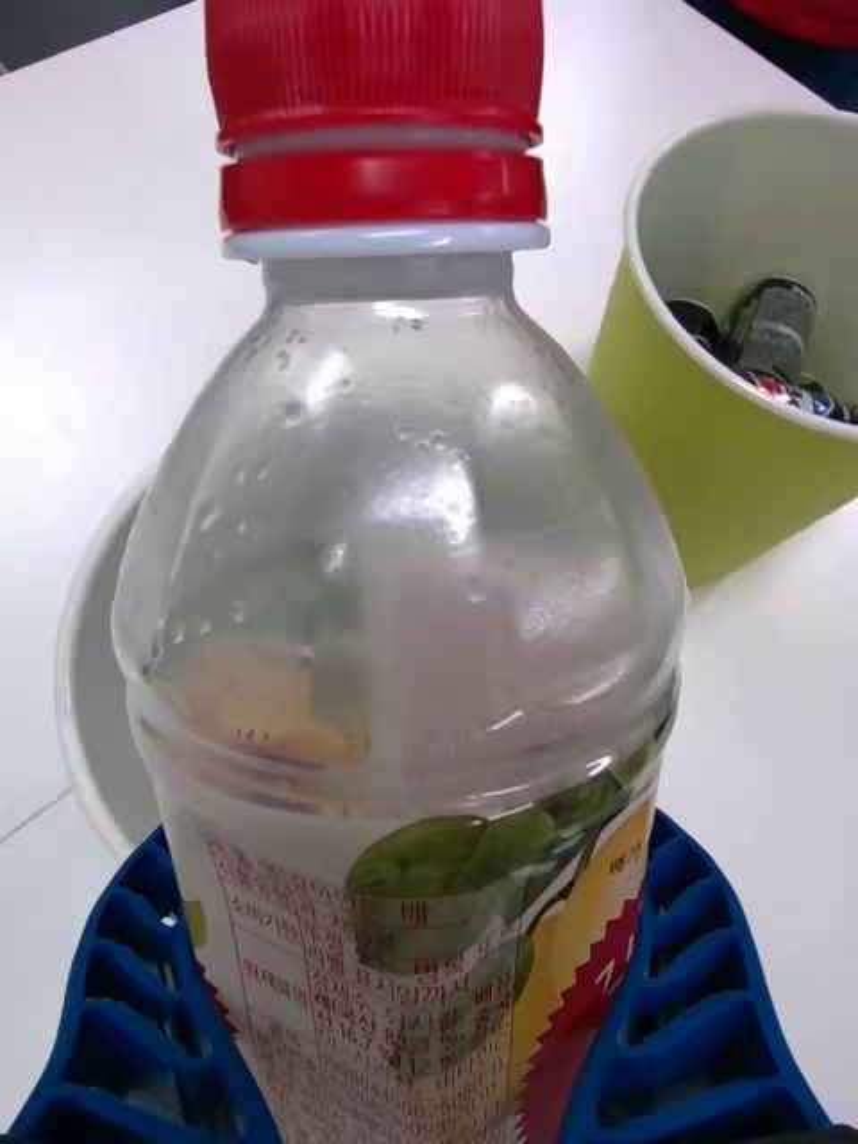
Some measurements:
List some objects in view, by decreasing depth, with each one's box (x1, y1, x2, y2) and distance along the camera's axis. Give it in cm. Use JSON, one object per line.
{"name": "black battery", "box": [667, 299, 722, 354], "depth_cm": 43.6}
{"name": "black battery", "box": [722, 277, 817, 377], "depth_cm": 41.1}
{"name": "yellow-green paper cup", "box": [590, 113, 858, 586], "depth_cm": 40.1}

